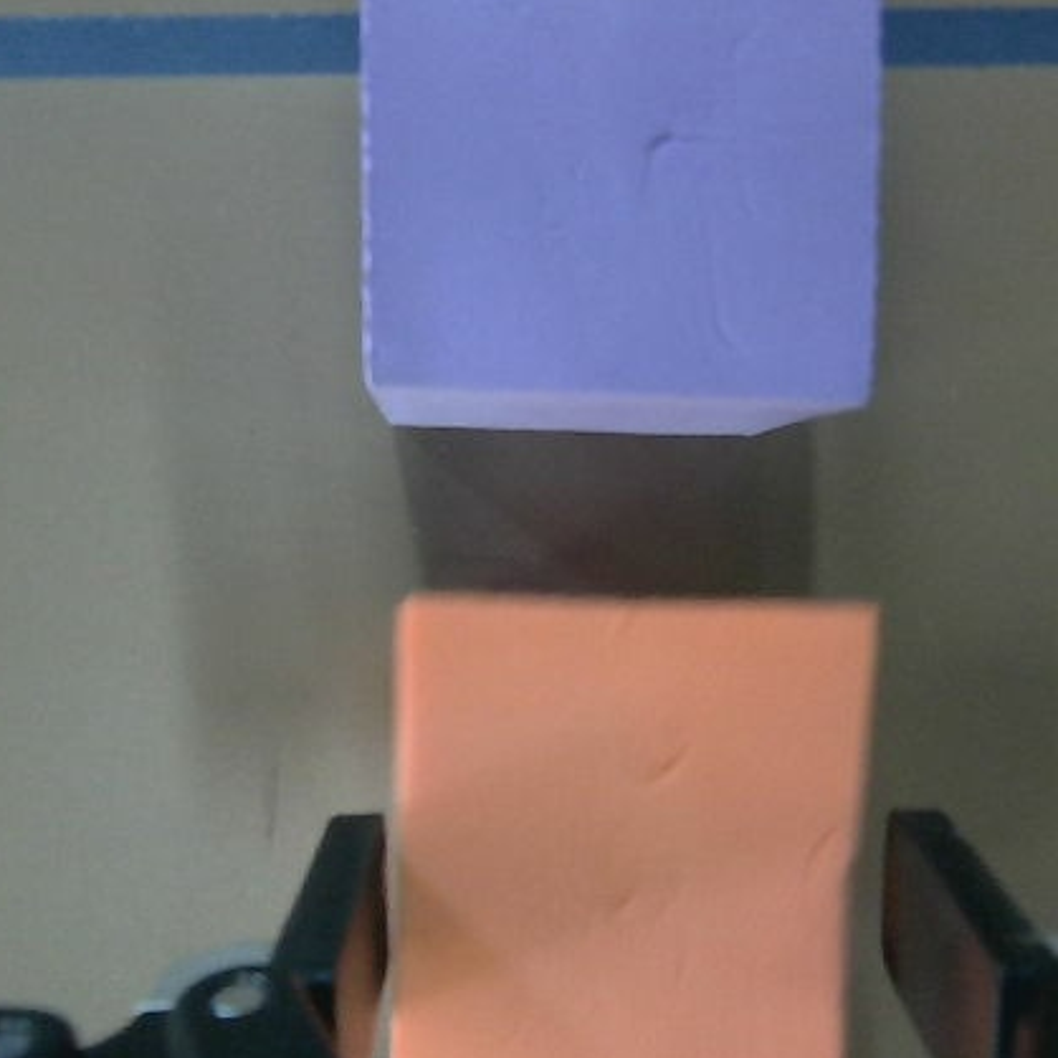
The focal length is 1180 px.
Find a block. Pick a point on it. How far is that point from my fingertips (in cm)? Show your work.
Where the fingertips would meet: at (639, 867), depth ~ 15.9 cm
Block: at (631, 775), depth ~ 14.4 cm
Forward = object depth - fingertip depth = 14.4 - 15.9 = -1.5 cm
Right of the fingertips ~ -0.2 cm
Down from the fingertips ~ -1.5 cm
Distance = sqrt(forward**2 + right**2 + down**2) = sqrt((-1.5)**2 + (-0.2)**2 + (-1.5)**2) = 2.1 cm
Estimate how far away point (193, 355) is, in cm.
19.8
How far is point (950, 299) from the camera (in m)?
0.206
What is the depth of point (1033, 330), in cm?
20.7
